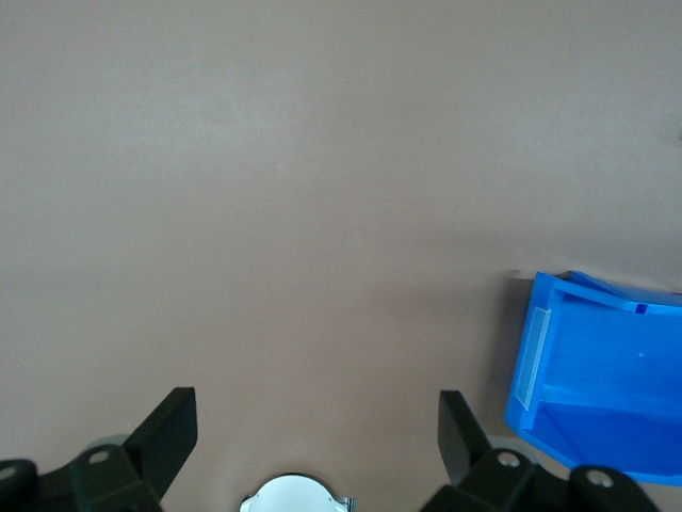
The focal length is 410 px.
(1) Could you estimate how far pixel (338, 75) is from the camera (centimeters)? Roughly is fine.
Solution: 58 cm
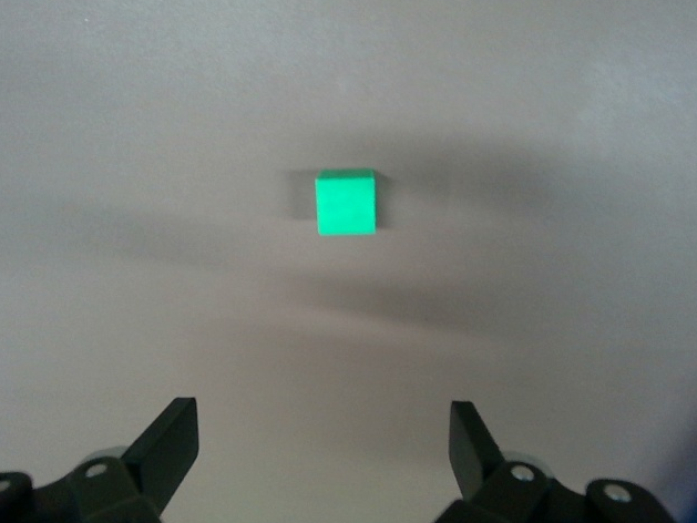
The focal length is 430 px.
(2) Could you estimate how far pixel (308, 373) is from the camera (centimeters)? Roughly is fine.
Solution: 35 cm
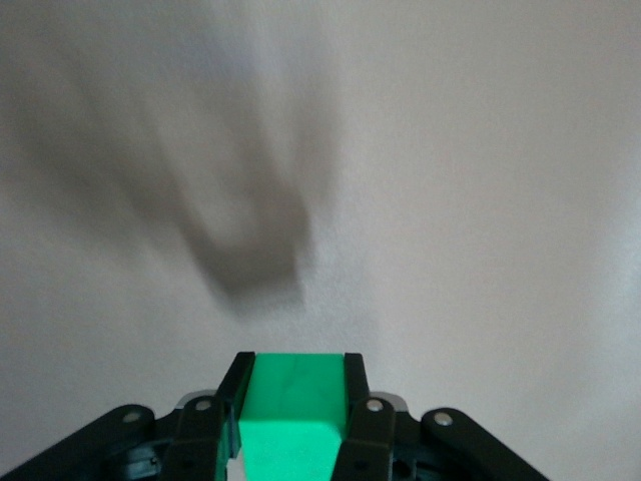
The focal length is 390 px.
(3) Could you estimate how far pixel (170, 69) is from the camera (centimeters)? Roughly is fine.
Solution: 15 cm
